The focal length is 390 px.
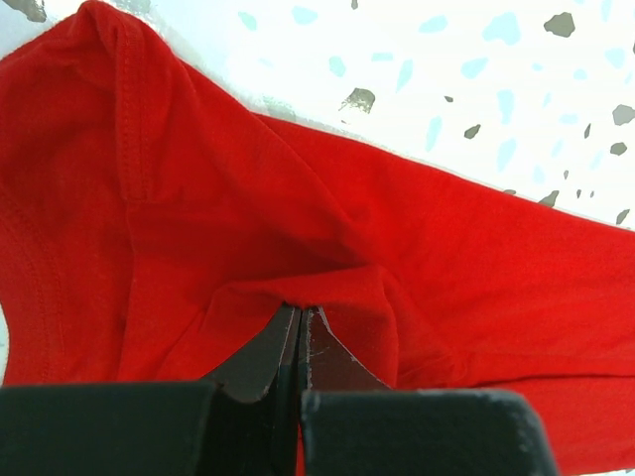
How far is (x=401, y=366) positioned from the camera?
8.87 inches

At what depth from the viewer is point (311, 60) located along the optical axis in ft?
0.542

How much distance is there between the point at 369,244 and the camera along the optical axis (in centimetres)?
19.2

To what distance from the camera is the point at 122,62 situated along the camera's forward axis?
126 mm

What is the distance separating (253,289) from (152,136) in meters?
0.080

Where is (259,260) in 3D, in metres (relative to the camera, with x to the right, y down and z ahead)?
(-0.031, 0.009, 0.189)

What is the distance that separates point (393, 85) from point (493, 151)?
7.1cm

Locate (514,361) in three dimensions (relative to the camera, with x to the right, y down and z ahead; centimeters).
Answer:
(13.6, 8.6, 27.4)

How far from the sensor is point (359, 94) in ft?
0.580

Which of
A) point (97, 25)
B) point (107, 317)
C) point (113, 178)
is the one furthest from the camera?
point (107, 317)

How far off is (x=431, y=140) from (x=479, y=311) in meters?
0.117

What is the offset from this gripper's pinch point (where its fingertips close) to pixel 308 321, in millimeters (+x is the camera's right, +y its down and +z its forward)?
(3, -1, -34)

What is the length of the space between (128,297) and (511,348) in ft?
0.790

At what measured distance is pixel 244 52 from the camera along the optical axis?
15.6 cm

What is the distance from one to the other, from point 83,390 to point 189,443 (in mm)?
11

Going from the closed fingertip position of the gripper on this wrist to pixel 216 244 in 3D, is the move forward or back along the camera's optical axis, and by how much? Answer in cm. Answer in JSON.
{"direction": "forward", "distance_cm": 3.0}

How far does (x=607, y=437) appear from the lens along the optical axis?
0.357m

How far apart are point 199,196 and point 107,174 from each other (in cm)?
3.6

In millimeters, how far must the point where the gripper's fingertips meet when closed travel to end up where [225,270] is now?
56

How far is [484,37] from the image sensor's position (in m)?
0.184

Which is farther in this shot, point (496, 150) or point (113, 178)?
point (496, 150)

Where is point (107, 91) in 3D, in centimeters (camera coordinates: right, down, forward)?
(-7.8, -5.4, 13.8)

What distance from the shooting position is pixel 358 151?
0.183 m

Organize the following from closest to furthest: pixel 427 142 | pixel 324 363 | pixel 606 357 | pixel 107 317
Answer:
pixel 324 363
pixel 107 317
pixel 427 142
pixel 606 357

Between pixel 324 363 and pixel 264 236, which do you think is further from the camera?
pixel 264 236

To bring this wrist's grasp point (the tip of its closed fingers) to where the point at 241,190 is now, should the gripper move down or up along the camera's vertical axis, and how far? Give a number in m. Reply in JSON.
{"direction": "up", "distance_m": 0.045}
